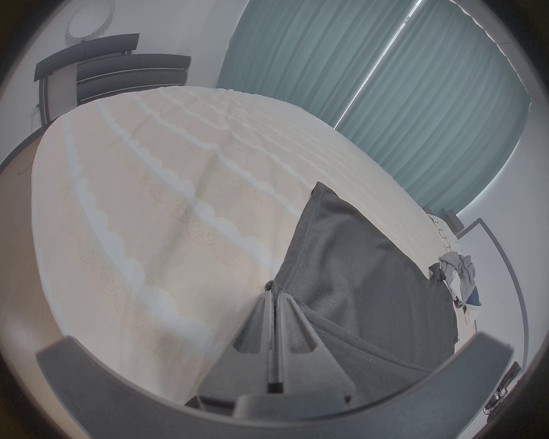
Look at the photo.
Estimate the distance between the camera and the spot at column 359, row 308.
0.122 m
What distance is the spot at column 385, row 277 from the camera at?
0.170 m
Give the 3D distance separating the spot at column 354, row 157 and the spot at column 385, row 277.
0.621 m
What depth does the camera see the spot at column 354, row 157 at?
0.612 m
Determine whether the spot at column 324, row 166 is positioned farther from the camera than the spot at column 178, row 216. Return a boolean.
True
